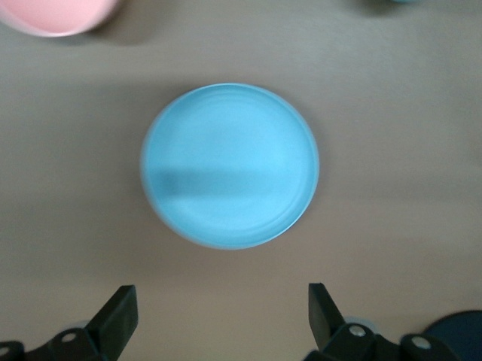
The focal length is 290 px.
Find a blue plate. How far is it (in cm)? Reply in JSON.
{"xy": [230, 157], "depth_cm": 35.3}
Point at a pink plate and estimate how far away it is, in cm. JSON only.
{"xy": [41, 18], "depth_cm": 29.3}
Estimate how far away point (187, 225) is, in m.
0.38
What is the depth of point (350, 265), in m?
0.40
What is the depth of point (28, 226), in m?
0.40
